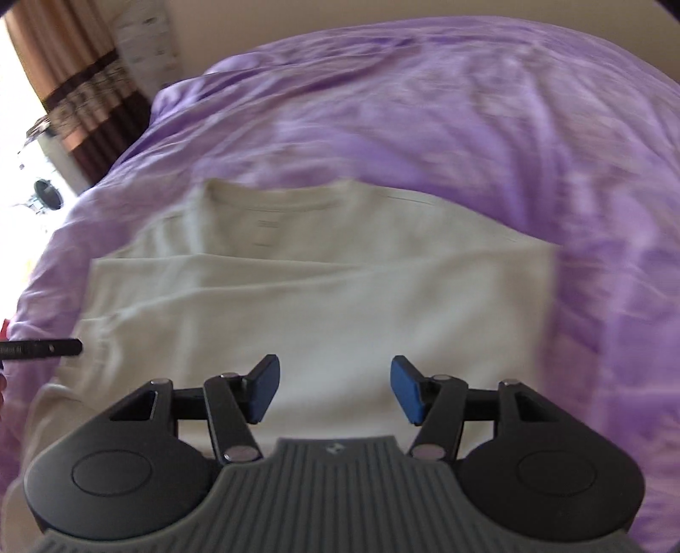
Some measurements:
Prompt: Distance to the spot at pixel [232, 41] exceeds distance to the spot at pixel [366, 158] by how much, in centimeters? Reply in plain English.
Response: Looks like 96.5 centimetres.

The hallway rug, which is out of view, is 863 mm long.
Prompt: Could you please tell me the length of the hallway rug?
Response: The hallway rug is 863 mm long.

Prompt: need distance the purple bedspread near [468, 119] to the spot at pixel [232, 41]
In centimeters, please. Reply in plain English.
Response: Around 165.4 centimetres, point to point.

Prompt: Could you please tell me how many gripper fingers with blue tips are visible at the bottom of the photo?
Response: Two fingers

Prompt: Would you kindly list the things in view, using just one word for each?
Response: Shirt, bedspread, gripper, curtain, wall

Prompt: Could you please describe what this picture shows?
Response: A pale, light-coloured shirt lies partly folded on a purple patterned bedspread, with a dark gripper in the foreground and a brown curtain in the background.

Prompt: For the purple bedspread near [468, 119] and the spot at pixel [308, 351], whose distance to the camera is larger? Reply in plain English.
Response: My answer is the purple bedspread near [468, 119].

